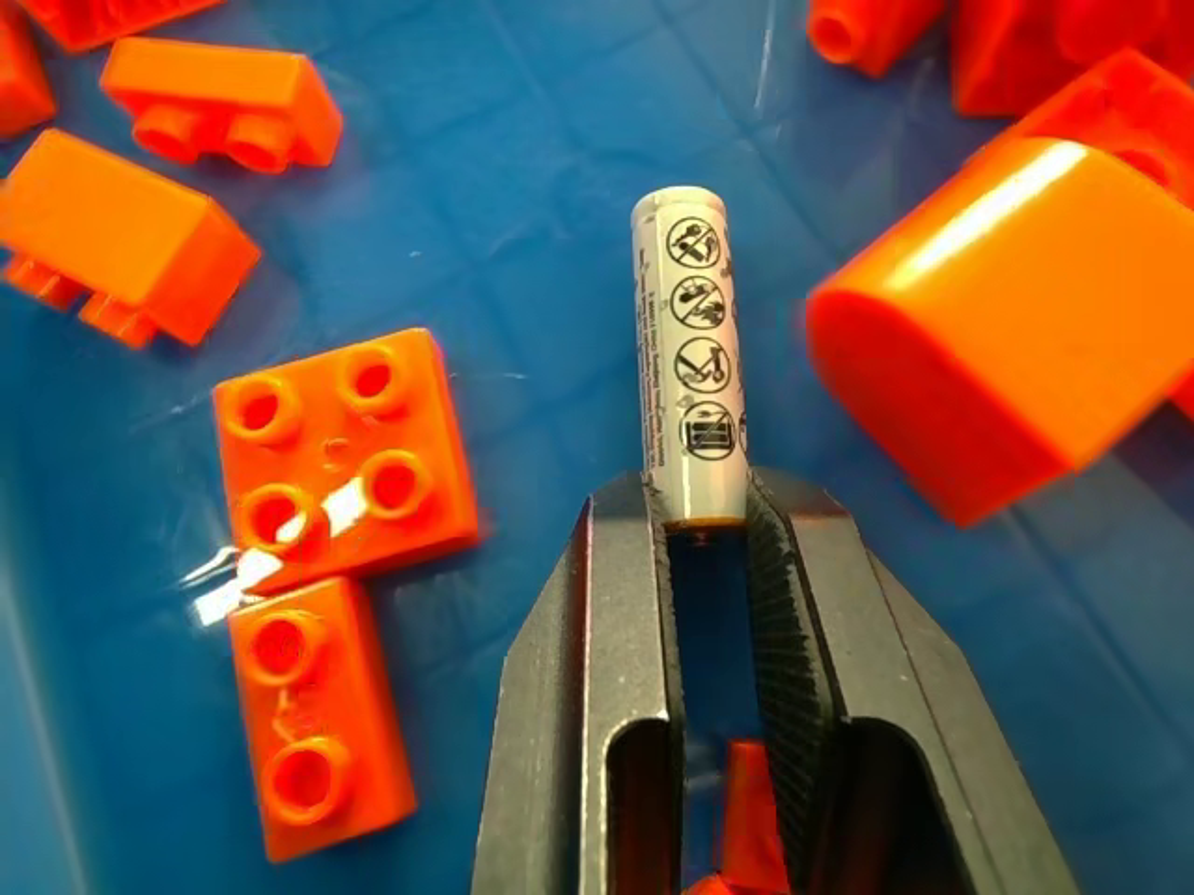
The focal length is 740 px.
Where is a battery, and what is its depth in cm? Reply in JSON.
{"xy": [691, 368], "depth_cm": 9.9}
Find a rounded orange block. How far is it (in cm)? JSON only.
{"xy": [1010, 330], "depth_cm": 7.7}
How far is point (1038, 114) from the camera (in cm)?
10.3
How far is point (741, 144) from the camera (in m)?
0.125
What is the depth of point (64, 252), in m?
0.107
